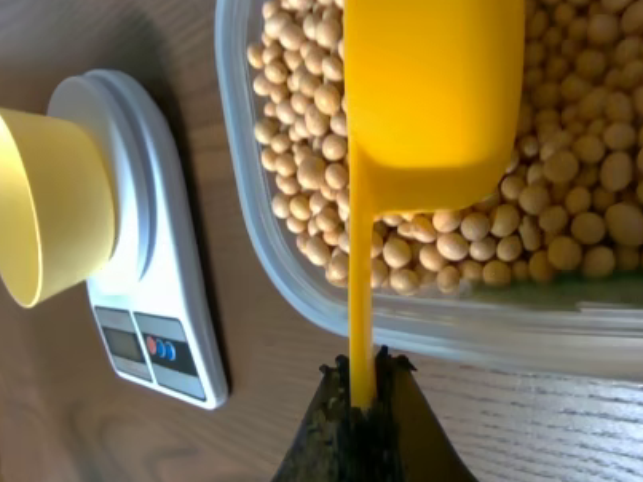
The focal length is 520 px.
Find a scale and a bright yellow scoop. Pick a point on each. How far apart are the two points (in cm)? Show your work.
Scale: pixel (145, 289), depth: about 32.9 cm
Bright yellow scoop: pixel (455, 144), depth: about 9.7 cm
Difference across the image: about 16.1 cm
Depth difference = 32.9 - 9.7 = 23.2 cm
Total distance = sqrt(difference across the image^2 + depth difference^2) = sqrt(16.1^2 + 23.2^2) = 28.2 cm
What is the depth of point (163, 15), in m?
0.30
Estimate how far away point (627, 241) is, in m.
0.10
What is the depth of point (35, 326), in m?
0.61
